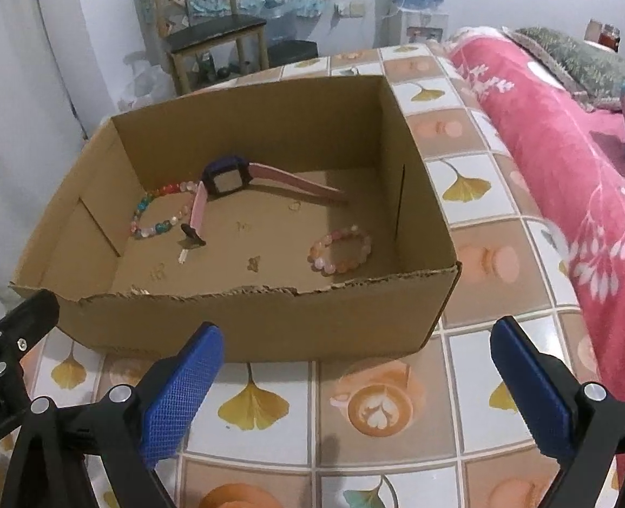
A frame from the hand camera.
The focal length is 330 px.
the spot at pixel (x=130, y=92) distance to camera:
133 cm.
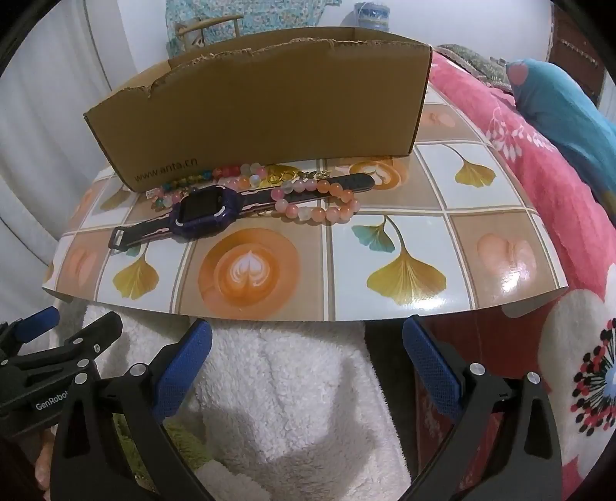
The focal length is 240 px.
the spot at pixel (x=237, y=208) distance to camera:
16 cm.
